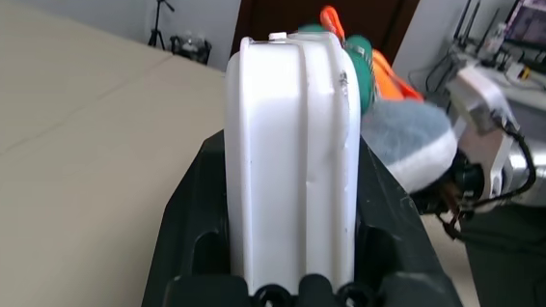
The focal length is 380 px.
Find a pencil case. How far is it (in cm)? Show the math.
Position in the image: (296, 132)
Edges: (226, 163), (358, 163)
Apparent span = 358 - 226 = 132 px
Actual span: about 2.7 cm
Distance = focal length * actual span / apparent span = 380 * 2.7 / 132 = 7.8 cm
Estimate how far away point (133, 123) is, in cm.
56.7
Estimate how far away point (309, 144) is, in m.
0.077
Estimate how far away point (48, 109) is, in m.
0.530
